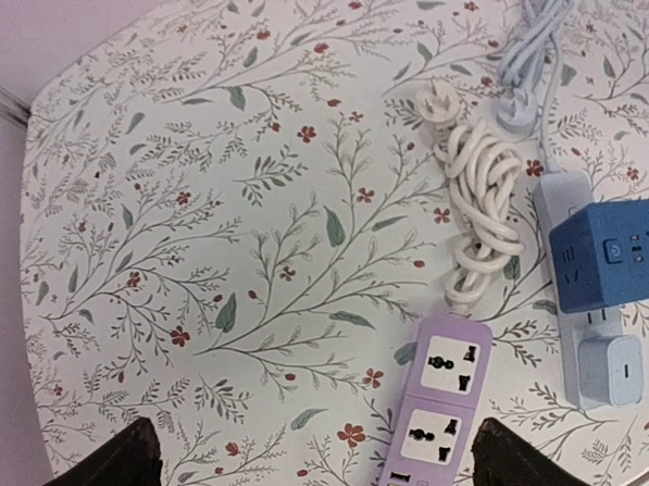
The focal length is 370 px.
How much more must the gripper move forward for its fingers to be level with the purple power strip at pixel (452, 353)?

Roughly 4.4 in

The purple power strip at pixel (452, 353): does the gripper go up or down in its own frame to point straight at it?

Down

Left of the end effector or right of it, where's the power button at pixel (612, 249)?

Right

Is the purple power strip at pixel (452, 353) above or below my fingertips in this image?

Above

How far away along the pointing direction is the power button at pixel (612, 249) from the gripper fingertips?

Roughly 3.3 in

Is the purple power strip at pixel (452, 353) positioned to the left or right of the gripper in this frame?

Right

